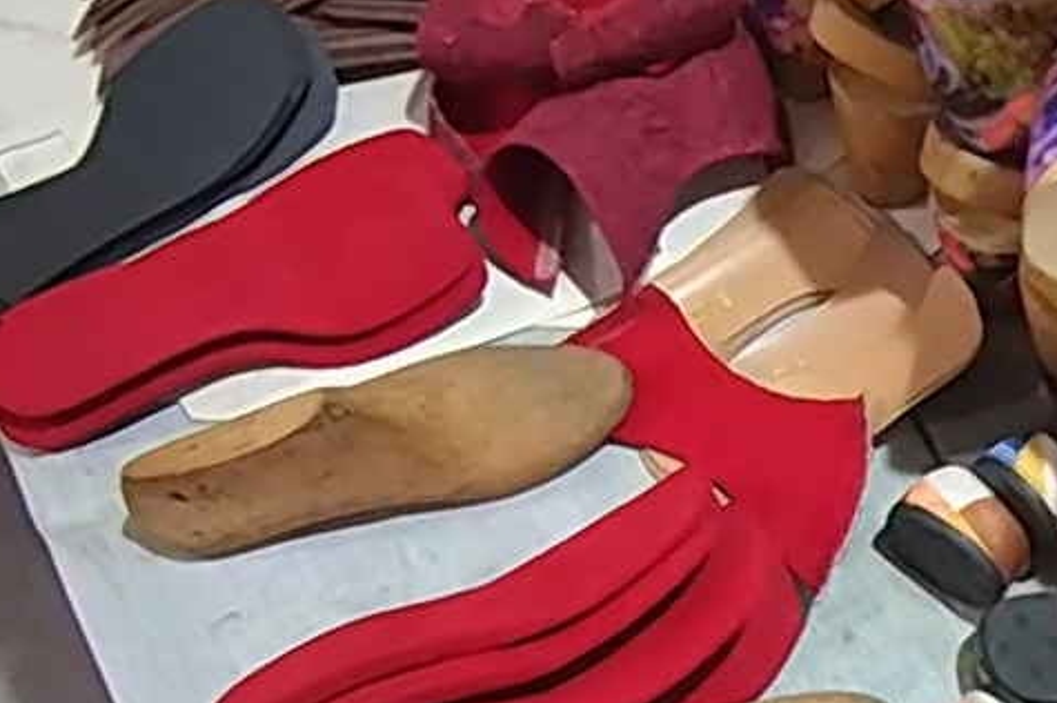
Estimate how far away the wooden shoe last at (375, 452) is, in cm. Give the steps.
Edge pixels: (127, 514), (633, 387)
Physical size ≈ 24.4 cm
Apparent size = sqrt((633 - 127)^2 + (514 - 387)^2) = 522 px
Focal length ≈ 1320 px
Depth = focal length * physical size / apparent size = 1320 * 24.4 / 522 = 61.7 cm
